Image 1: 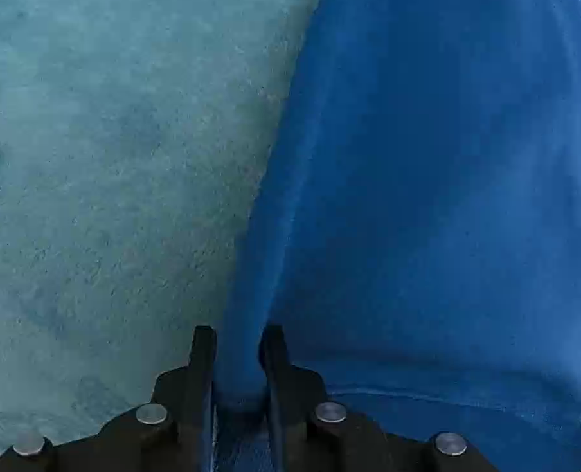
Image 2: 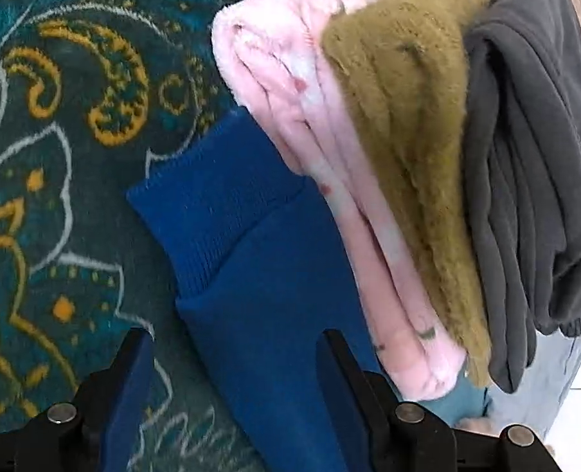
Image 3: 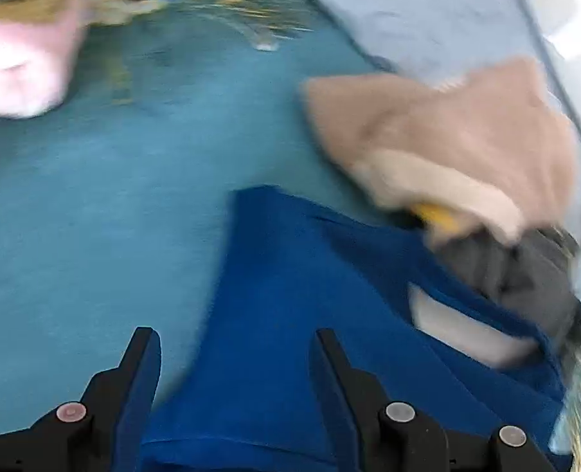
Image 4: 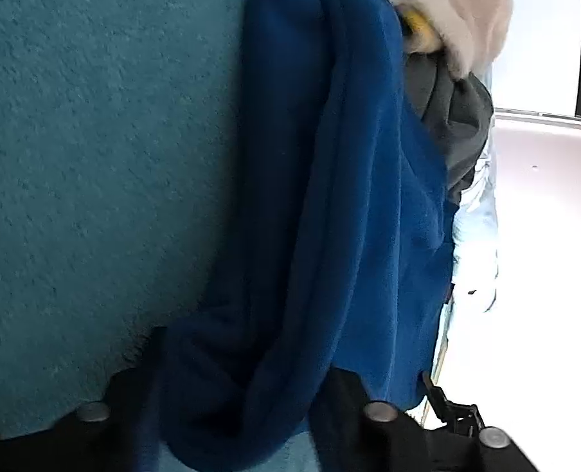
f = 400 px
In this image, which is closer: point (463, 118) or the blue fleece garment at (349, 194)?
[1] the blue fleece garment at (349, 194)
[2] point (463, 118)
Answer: 1
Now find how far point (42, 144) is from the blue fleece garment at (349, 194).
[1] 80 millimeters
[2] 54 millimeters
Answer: 1
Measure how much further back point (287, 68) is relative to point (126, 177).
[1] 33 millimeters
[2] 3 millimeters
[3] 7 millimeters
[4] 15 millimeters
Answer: 1
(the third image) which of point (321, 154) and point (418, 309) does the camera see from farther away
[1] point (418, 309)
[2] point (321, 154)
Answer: 2
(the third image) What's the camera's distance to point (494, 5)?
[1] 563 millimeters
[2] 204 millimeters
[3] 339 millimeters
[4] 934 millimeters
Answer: 1
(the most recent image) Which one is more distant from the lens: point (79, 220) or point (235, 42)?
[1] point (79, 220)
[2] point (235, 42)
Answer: 2
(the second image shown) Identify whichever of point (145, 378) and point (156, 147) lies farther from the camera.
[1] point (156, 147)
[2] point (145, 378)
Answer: 1
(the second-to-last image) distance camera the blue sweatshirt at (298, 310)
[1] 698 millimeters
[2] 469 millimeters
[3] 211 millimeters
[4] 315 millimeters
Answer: 3
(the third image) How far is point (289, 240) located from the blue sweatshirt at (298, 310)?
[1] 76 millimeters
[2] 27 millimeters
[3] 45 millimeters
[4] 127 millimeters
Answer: 3
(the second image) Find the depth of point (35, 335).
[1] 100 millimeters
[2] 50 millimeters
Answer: 1
